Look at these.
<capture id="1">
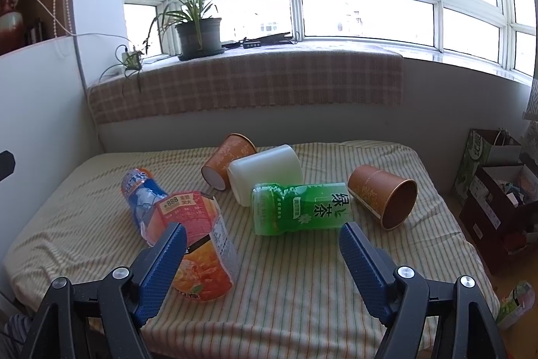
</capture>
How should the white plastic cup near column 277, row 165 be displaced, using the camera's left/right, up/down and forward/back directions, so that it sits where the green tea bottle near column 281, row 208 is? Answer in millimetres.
1 right, 48 down, 66 back
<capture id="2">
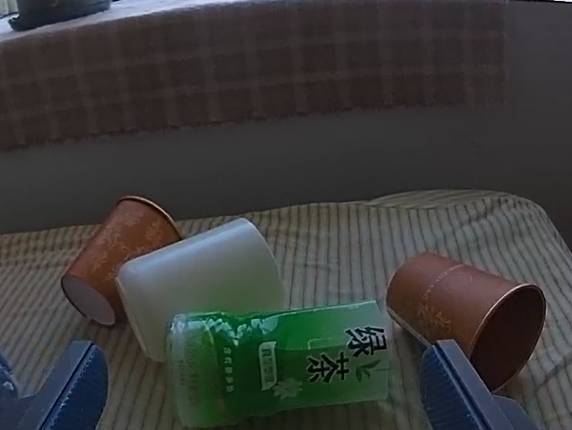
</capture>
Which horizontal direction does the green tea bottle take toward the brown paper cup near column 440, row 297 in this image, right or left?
right
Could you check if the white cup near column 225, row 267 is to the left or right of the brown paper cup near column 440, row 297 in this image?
left
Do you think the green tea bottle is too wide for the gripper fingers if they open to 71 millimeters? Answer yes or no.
no
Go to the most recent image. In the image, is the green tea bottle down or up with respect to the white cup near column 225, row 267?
down
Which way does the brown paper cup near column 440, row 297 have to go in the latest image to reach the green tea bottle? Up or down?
down
